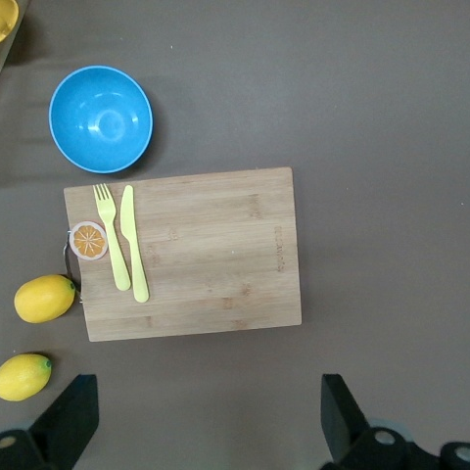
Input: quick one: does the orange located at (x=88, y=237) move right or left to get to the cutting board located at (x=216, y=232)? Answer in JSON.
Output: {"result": "right"}
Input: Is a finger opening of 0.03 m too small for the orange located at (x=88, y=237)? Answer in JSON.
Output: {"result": true}
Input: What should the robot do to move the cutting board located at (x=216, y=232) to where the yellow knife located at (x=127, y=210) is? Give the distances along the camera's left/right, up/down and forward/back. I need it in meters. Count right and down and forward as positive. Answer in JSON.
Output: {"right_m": -0.129, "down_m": -0.033, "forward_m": -0.007}
